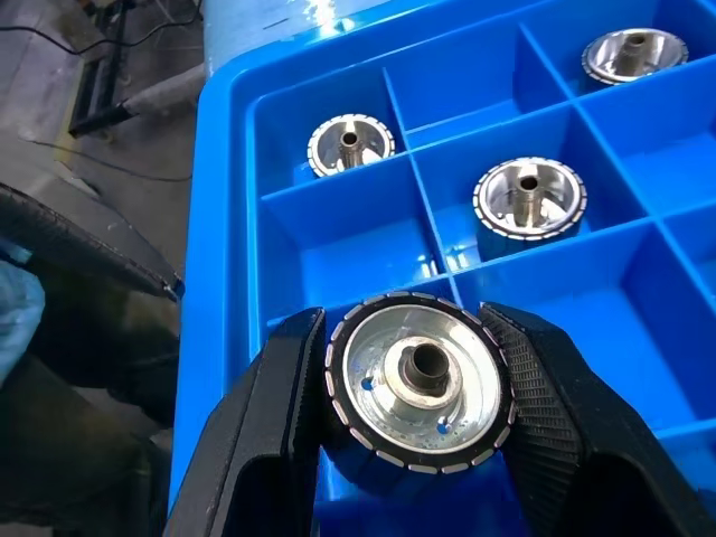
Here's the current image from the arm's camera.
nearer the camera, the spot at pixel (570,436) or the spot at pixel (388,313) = the spot at pixel (570,436)
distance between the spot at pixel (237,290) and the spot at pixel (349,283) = 2.0 inches
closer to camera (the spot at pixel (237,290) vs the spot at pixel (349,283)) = the spot at pixel (237,290)
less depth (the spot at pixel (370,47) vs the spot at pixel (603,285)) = the spot at pixel (603,285)
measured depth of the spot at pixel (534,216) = 5.6 inches
